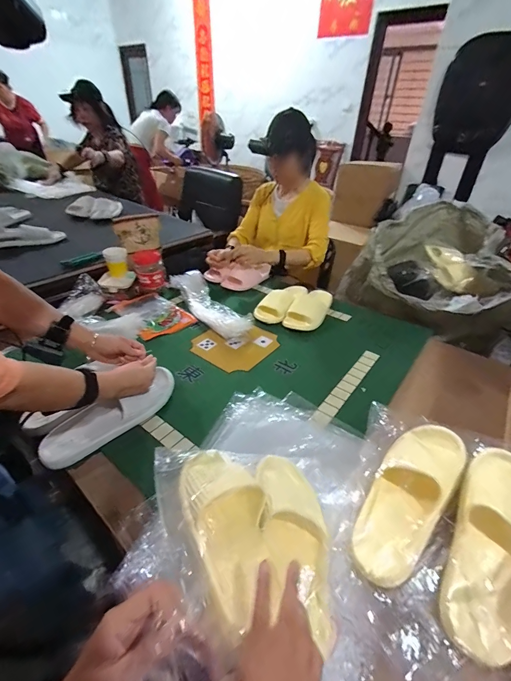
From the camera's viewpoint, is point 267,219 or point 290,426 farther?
point 267,219

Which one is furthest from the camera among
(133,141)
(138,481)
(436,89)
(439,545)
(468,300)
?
(133,141)

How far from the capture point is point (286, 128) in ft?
3.62

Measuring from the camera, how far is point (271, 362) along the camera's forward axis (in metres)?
0.82

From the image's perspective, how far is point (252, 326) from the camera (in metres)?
0.91

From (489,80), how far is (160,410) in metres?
2.32

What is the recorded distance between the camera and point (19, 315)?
1.923 ft

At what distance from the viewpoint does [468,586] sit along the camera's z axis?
0.40 m

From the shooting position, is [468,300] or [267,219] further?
[267,219]

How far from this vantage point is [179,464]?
49.4 cm

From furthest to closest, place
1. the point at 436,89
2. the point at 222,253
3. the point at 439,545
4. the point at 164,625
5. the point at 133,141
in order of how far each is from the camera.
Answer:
the point at 133,141
the point at 436,89
the point at 222,253
the point at 439,545
the point at 164,625

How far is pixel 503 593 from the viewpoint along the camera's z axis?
1.289ft

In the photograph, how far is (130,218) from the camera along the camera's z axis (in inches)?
41.72

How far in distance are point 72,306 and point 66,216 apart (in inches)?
25.54

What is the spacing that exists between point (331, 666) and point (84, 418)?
0.55 metres

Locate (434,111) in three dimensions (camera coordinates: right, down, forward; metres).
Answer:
(1.072, -1.369, 1.890)

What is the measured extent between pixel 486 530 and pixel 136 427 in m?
0.59

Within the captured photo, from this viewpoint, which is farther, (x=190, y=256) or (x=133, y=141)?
(x=133, y=141)

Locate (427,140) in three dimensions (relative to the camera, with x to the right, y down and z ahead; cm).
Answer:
(106.7, -124.1, 195.5)

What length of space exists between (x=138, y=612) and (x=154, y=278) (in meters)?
0.94

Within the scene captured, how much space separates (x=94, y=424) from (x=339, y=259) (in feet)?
5.54

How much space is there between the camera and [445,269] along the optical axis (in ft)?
3.42

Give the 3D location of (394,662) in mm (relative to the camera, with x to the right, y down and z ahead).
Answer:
(164, 381, 374)
